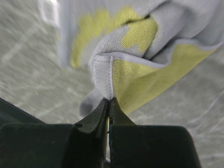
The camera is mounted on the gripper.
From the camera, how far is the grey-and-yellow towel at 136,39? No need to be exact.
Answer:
About 13 centimetres from the camera.
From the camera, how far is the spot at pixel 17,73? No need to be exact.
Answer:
About 26 centimetres from the camera.
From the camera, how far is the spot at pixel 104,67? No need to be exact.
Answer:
About 13 centimetres from the camera.
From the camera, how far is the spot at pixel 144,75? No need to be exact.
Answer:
About 16 centimetres from the camera.
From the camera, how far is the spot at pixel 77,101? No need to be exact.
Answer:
About 27 centimetres from the camera.
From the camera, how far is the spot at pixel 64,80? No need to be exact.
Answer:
About 25 centimetres from the camera.
